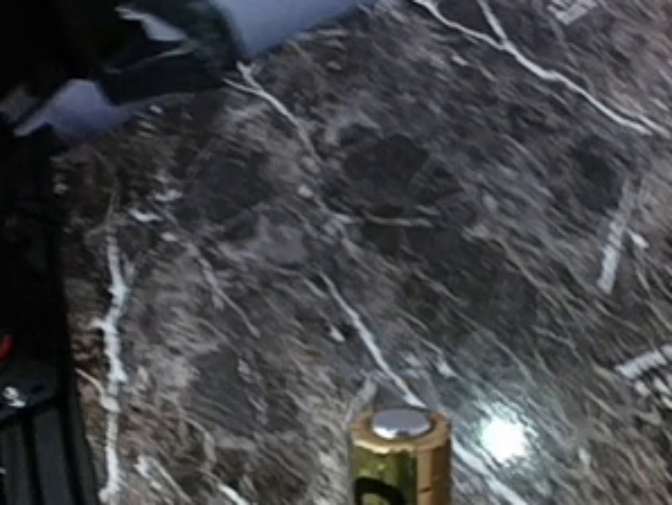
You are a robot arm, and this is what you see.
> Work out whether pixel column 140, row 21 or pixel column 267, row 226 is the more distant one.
pixel column 267, row 226
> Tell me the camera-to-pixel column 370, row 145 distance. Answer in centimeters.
55.2 centimeters
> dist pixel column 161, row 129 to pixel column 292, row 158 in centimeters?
14.2 centimeters
